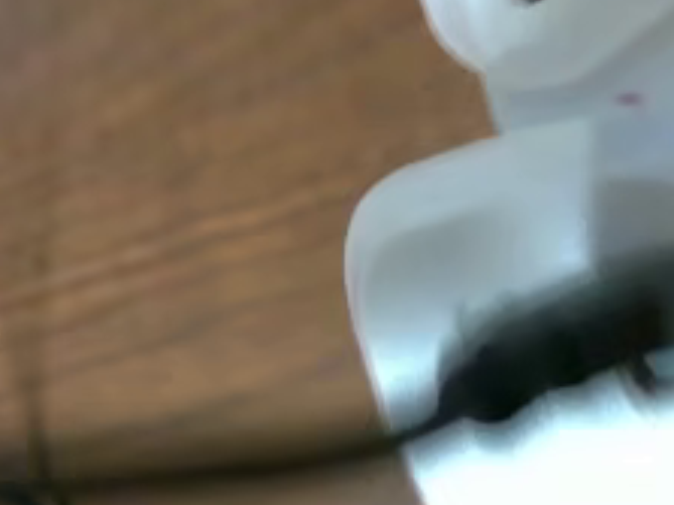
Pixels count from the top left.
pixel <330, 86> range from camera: 7.3 inches
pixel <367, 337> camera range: 5.0 inches
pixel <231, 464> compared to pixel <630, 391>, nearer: pixel <630, 391>
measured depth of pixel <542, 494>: 4.6 inches
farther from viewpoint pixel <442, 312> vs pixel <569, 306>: pixel <442, 312>
